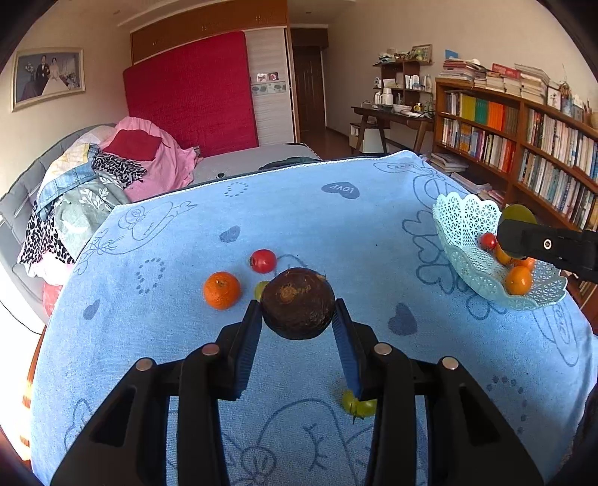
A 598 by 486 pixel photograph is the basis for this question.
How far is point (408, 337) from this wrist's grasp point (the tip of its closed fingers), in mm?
130

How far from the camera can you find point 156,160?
4.265 feet

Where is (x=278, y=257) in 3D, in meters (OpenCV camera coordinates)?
(-0.023, 0.012, 0.284)

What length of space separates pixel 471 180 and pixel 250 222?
5.669 ft

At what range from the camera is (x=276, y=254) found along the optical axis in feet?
0.946

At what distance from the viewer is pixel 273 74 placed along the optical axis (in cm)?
262.7

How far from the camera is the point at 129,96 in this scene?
203.8cm

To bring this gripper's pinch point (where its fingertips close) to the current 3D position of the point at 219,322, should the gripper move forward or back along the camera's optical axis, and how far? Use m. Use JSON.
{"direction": "forward", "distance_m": 0.083}

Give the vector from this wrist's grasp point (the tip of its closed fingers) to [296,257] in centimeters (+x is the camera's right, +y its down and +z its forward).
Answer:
(0.0, -2.2, 15.2)

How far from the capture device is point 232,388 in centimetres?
6.4

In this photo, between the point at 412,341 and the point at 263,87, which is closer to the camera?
the point at 412,341

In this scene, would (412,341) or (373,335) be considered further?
(412,341)

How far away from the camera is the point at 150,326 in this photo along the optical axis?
203 mm

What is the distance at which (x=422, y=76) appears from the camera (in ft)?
5.065

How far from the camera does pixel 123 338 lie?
0.187 metres

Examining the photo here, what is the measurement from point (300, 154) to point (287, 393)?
1.877m

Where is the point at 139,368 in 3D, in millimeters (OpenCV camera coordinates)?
(-57, 44, 60)

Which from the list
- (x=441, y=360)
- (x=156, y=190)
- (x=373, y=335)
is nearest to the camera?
(x=441, y=360)

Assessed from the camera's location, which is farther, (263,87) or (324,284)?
(263,87)

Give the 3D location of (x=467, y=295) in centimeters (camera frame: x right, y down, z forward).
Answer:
(19.5, 5.6, 20.6)

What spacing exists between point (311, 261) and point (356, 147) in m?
2.983

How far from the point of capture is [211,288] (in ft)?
0.701

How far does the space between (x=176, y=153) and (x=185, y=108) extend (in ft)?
4.134

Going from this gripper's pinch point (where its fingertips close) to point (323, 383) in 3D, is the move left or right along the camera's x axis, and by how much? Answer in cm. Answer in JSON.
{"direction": "right", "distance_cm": 2.2}

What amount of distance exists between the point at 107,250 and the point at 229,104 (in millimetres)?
2887

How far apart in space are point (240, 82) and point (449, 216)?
3.058m

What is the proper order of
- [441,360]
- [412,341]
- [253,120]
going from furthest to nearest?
[253,120] → [412,341] → [441,360]
